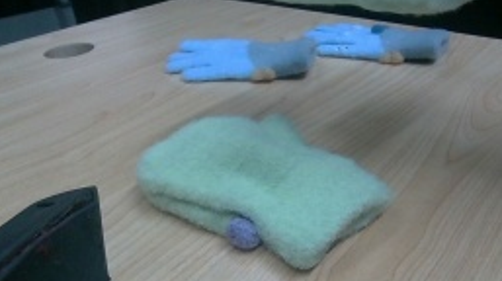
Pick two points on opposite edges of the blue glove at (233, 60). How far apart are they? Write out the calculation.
Real span ≈ 12.8 cm
Edge pixels: (168, 61), (313, 59)
Apparent span = √((313 - 168)² + (61 - 59)²) = 145 px
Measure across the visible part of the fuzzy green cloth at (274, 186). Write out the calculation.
Real span ≈ 10.5 cm
Edge pixels: (169, 139), (363, 226)
Apparent span = √((363 - 169)² + (226 - 139)²) = 213 px
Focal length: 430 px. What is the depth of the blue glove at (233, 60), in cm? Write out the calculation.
Distance from the camera = focal length · real span / apparent span = 430 · 12.8 / 145 = 38.0 cm
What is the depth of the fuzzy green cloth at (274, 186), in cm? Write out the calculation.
Distance from the camera = focal length · real span / apparent span = 430 · 10.5 / 213 = 21.2 cm
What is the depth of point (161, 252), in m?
0.187
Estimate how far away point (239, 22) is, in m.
0.495
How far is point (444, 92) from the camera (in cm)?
31.3
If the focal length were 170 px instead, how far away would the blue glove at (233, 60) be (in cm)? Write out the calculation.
Distance from the camera = focal length · real span / apparent span = 170 · 12.8 / 145 = 15.0 cm
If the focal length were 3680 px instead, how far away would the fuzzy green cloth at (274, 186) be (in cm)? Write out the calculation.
Distance from the camera = focal length · real span / apparent span = 3680 · 10.5 / 213 = 181.4 cm
